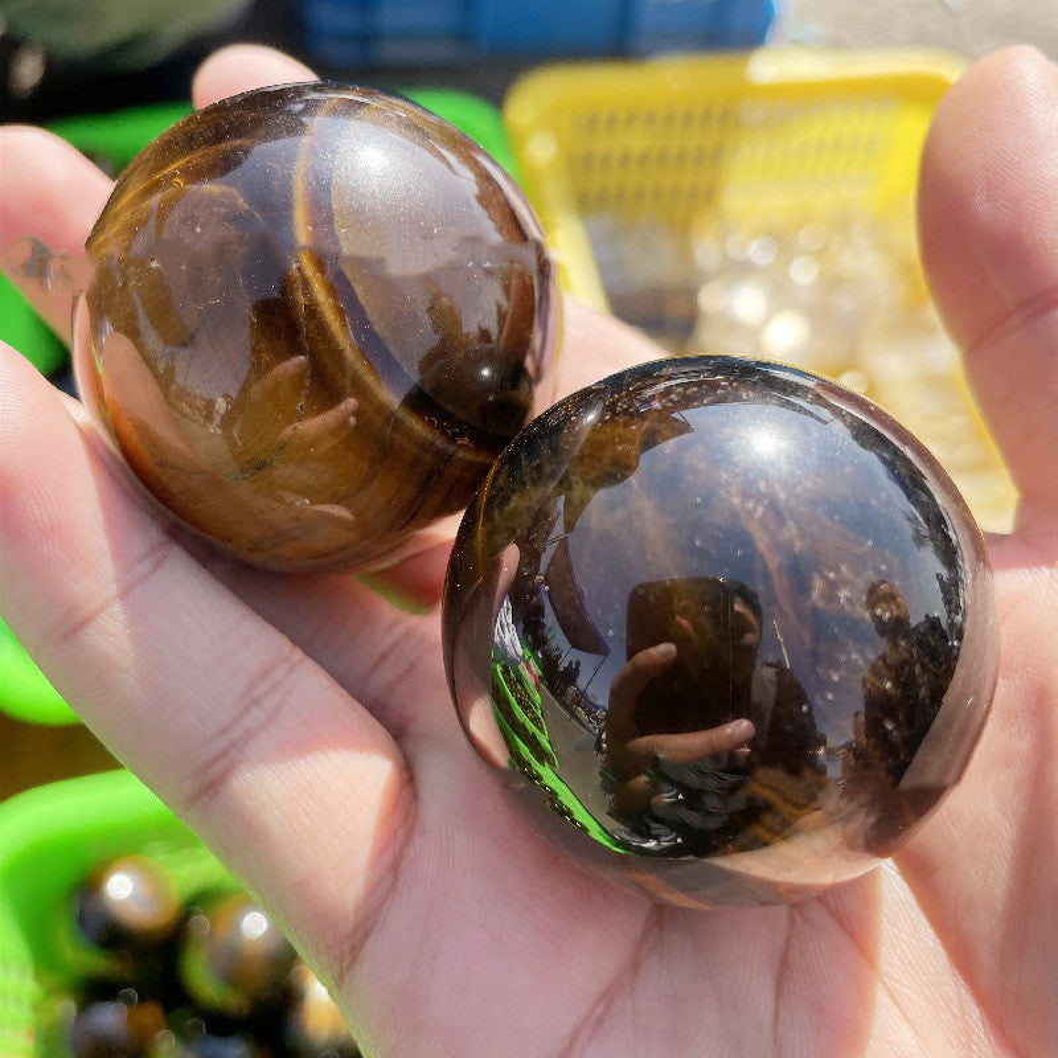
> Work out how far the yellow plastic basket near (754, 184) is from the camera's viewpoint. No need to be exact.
About 0.62 meters
